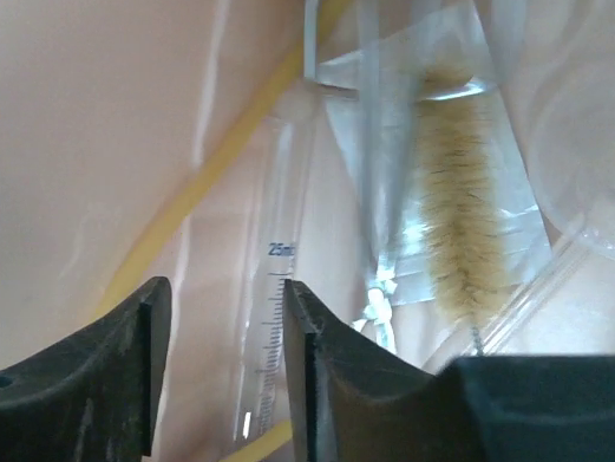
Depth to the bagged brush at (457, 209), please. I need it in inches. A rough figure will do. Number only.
8

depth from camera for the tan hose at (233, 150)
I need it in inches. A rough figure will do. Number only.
8

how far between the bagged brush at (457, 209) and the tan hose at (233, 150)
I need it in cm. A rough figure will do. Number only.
9

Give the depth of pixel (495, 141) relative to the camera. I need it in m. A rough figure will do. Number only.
0.19

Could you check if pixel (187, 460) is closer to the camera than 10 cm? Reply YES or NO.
NO

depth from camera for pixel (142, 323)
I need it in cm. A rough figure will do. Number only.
13

